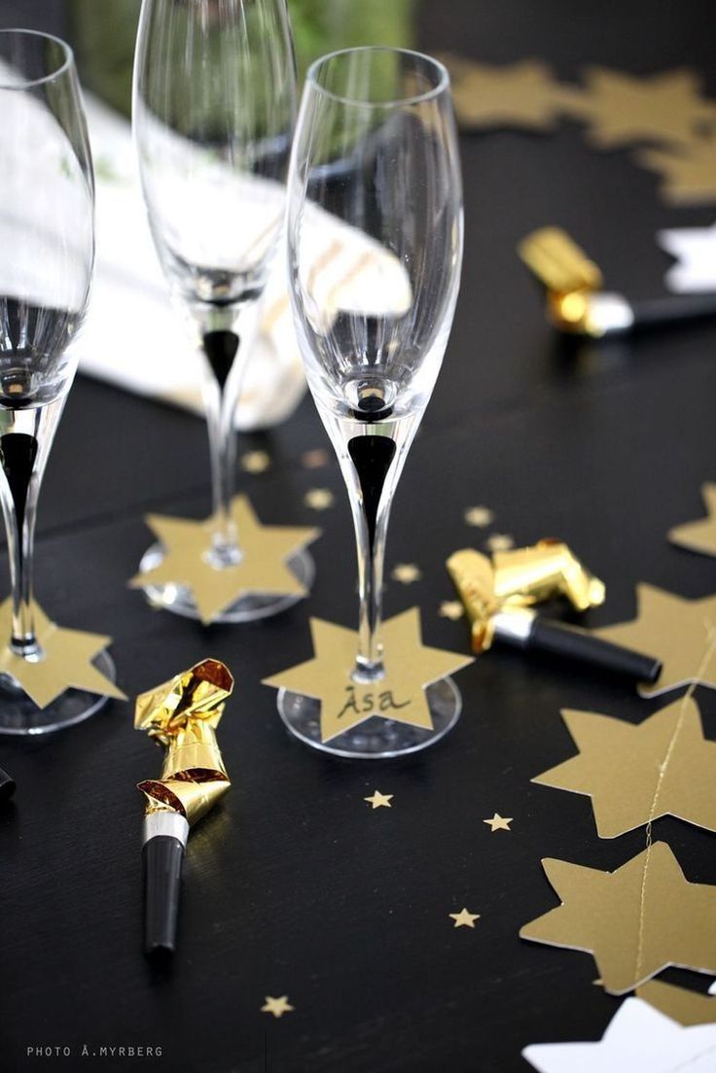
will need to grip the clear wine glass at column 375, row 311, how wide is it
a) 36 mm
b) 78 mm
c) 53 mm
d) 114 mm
c
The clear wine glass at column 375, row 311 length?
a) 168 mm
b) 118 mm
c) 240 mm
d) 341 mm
c
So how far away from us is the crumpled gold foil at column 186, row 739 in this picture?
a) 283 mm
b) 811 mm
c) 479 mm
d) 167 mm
b
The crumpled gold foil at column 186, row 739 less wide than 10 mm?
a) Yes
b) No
b
